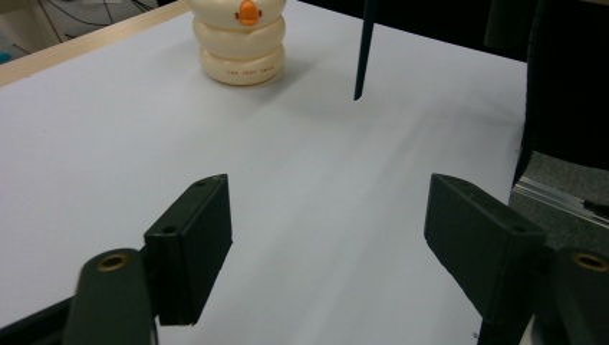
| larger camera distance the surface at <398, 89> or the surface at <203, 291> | surface at <398, 89> |
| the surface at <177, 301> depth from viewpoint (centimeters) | 7.2 |
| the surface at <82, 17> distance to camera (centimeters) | 141.0 |
